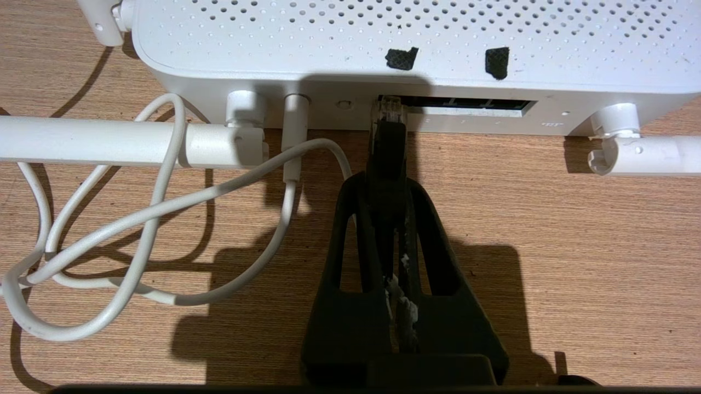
Operator: How far does point x=644, y=117 lie from the point of view of this shot? No need to be exact. Reply in plain English.
Robot: Roughly 124 mm.
Operator: From where this photo was taken, how far away is point x=10, y=84? No need to be exact. Reply in plain English.
Robot: It's roughly 138 mm from the lens.
Operator: Tell me how far into the scene point x=637, y=181 sits, measured from the camera. No need to be exact. Reply in plain English.
Robot: Roughly 143 mm.
Operator: Compute the depth of point x=327, y=28 in camera coordinates. No need to be exact. Reply in plain English.
Robot: 103 mm or so.
Operator: From where this photo was taken, how far away is point x=311, y=129? No need to be exact. Reply in plain English.
Robot: Around 138 mm.
